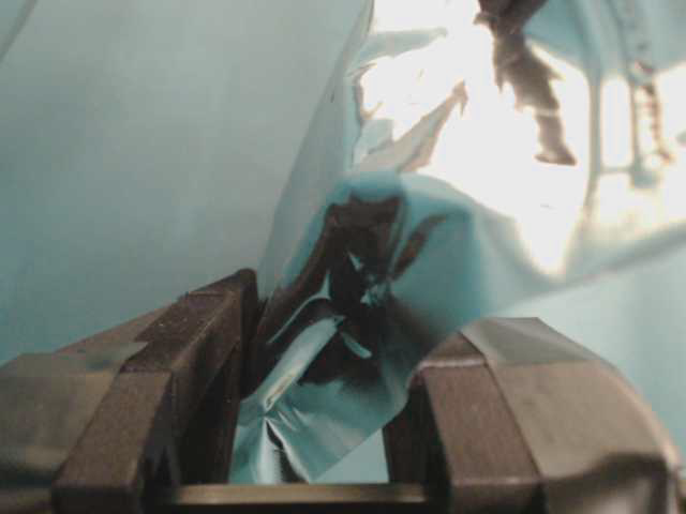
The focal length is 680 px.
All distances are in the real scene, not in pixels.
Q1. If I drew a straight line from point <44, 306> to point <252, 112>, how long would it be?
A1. ~8.9 cm

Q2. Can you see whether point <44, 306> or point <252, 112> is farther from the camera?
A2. Point <252, 112>

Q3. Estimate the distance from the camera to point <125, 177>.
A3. ~19.6 cm

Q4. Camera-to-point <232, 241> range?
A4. ~19.0 cm

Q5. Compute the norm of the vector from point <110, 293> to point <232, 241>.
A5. ~3.5 cm

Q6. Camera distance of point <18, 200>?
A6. ~18.5 cm

